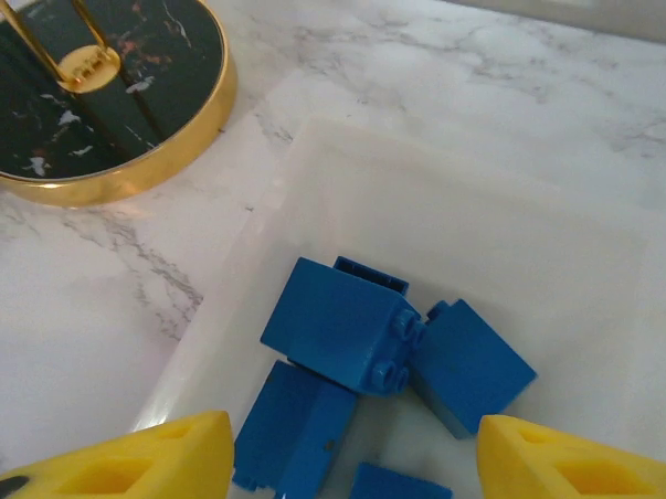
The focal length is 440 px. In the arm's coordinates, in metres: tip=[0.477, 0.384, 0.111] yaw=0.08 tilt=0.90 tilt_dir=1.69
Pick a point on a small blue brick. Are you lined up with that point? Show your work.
Small blue brick: pixel (467, 374)
Where the gripper would land, going straight down: (365, 459)
Offset right in the image ≈ 0.037 m
Offset up in the image ≈ 0.025 m
Image right, in the arm's axes = (cos(yaw), sin(yaw)) = (cos(0.08), sin(0.08)) = (0.997, 0.080)
Image up, in the arm's axes = (-sin(yaw), cos(yaw)) = (-0.080, 0.997)
Move = offset right × image right + offset up × image up = 0.037 × (0.997, 0.080) + 0.025 × (-0.080, 0.997) = (0.035, 0.028) m
New position = tip + move = (0.477, 0.384) + (0.035, 0.028) = (0.512, 0.412) m
Distance to move = √(0.035² + 0.028²) = 0.045 m
Lined up (within 0.02 m)? 0.045 ≥ 0.02, so no
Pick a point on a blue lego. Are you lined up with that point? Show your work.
Blue lego: pixel (288, 441)
Where the gripper would land, going straight down: (365, 459)
Offset right in the image ≈ -0.025 m
Offset up in the image ≈ 0.003 m
Image right, in the arm's axes = (cos(yaw), sin(yaw)) = (cos(0.08), sin(0.08)) = (0.997, 0.080)
Image up, in the arm's axes = (-sin(yaw), cos(yaw)) = (-0.080, 0.997)
Move = offset right × image right + offset up × image up = -0.025 × (0.997, 0.080) + 0.003 × (-0.080, 0.997) = (-0.025, 0.001) m
New position = tip + move = (0.477, 0.384) + (-0.025, 0.001) = (0.452, 0.385) m
Distance to move = √((-0.025)² + 0.001²) = 0.025 m
Lined up (within 0.02 m)? 0.025 ≥ 0.02, so no
